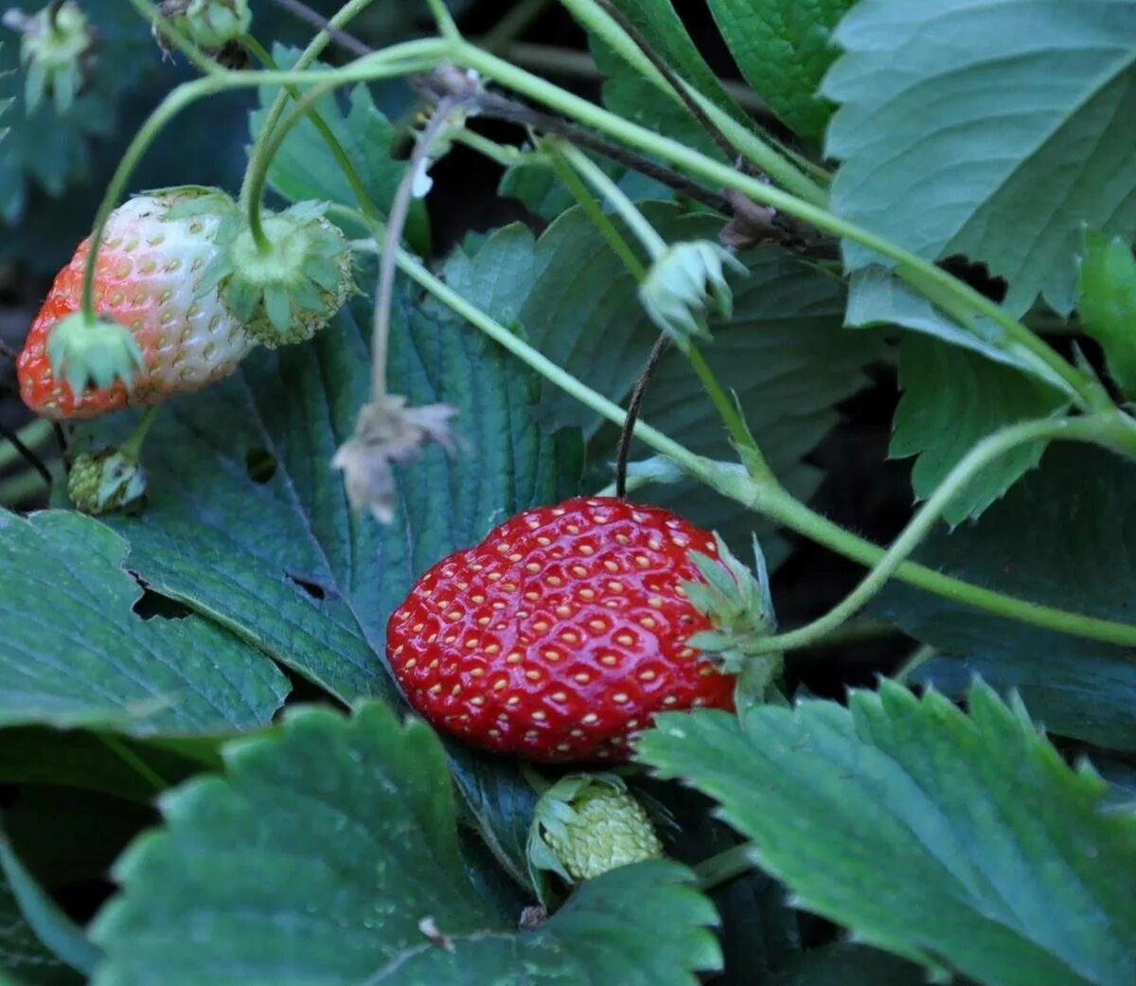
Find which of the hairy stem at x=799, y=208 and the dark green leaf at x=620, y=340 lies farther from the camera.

The dark green leaf, I'd say.

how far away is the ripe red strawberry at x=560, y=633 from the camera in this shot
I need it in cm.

I'd say 18.2 cm.

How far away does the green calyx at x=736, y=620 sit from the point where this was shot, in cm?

18.1 cm from the camera.

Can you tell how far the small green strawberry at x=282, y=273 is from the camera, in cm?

Somewhere near 18.4 cm.

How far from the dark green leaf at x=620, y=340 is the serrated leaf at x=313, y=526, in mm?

Close to 41 mm.

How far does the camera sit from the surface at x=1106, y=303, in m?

Close to 0.181 m.

